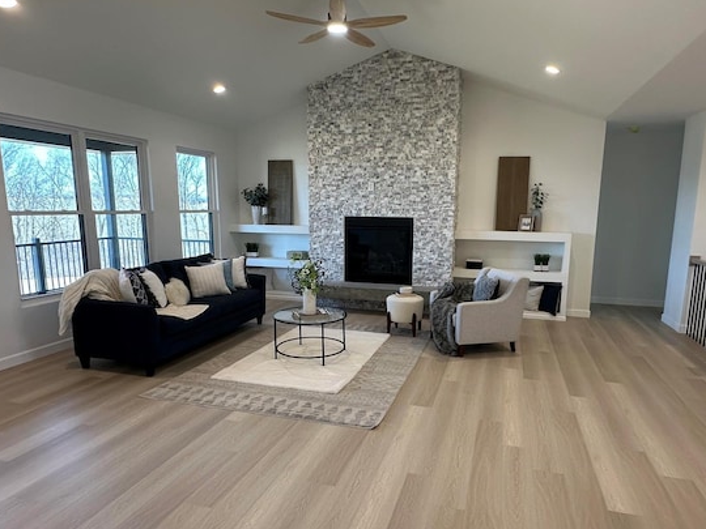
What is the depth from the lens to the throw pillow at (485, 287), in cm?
500.4
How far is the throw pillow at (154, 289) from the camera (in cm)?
454.7
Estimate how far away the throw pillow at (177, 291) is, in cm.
490.6
